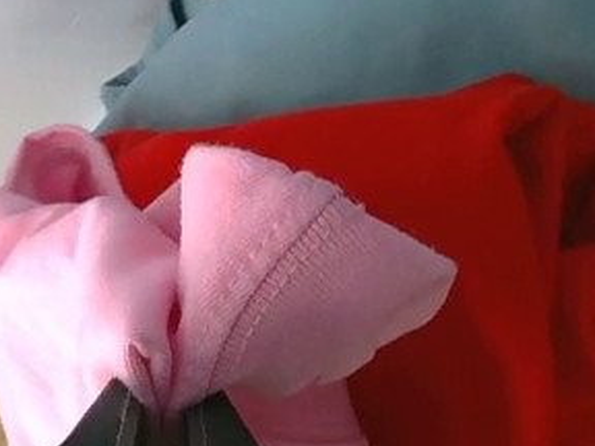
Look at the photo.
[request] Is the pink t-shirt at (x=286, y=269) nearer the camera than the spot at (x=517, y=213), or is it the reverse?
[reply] The pink t-shirt at (x=286, y=269)
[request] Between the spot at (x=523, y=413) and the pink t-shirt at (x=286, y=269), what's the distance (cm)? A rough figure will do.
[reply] ~6 cm
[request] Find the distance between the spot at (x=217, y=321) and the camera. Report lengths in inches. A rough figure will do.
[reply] ~5 in
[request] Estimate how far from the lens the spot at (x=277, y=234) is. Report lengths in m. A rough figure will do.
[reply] ~0.13 m
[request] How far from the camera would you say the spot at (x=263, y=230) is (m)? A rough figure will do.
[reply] ~0.13 m
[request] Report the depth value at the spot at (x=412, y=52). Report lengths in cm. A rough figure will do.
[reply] ~19 cm
